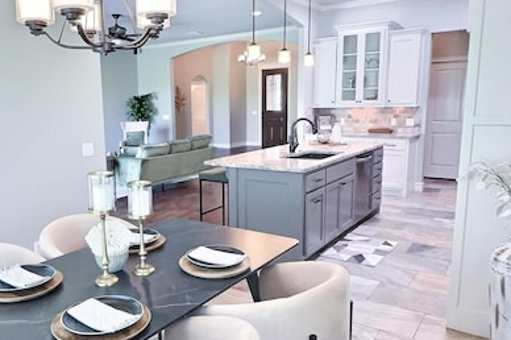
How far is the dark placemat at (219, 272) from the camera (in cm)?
176.0
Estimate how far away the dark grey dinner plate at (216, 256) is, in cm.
183.1
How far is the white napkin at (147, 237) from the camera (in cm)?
210.0
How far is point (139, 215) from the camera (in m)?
1.734
